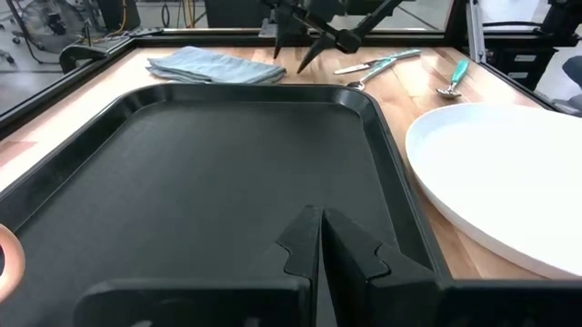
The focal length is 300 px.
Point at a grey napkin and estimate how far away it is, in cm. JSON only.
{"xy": [195, 64], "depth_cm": 52.6}
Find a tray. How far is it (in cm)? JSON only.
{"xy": [170, 191], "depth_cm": 26.0}
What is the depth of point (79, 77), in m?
0.476
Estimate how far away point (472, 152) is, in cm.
31.0
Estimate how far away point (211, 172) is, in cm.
28.4
